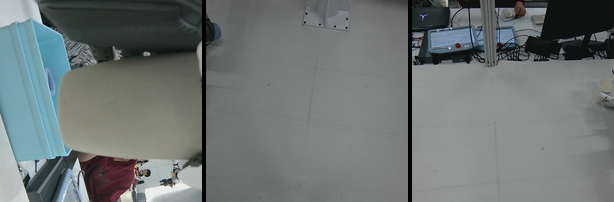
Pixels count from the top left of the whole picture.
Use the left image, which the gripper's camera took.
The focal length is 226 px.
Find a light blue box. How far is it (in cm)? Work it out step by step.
Pixel: (25, 90)
Edge pixels: (14, 23), (55, 156)
Size in the image = sqrt((55 - 14)^2 + (156 - 23)^2) = 139 px
Real size ≈ 31.2 cm
Depth = focal length * real size / size in the image = 226 * 31.2 / 139 = 50.7 cm
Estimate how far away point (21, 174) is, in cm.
65.5
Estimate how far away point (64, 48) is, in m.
0.735
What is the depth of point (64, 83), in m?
0.143
